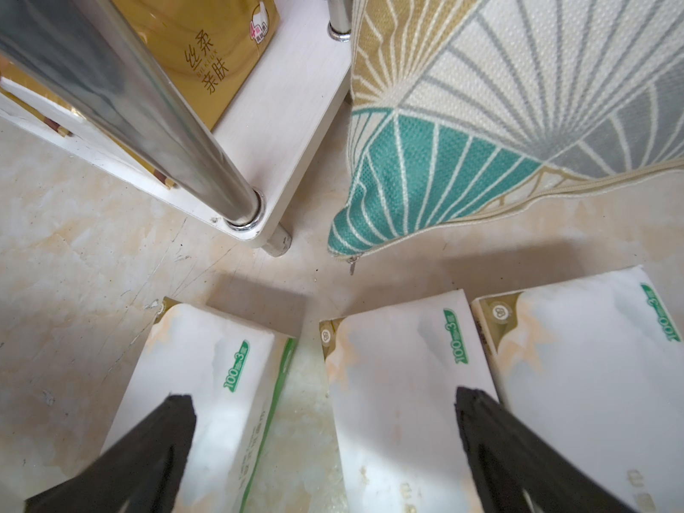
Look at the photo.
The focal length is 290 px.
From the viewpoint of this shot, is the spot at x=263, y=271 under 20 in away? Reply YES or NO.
YES

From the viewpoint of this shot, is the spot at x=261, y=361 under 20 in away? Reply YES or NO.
YES

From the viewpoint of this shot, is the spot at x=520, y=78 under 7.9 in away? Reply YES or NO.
YES

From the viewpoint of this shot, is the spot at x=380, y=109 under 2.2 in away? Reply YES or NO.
NO

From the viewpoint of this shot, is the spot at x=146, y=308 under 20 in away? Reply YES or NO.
YES

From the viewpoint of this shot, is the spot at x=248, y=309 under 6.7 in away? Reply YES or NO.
NO

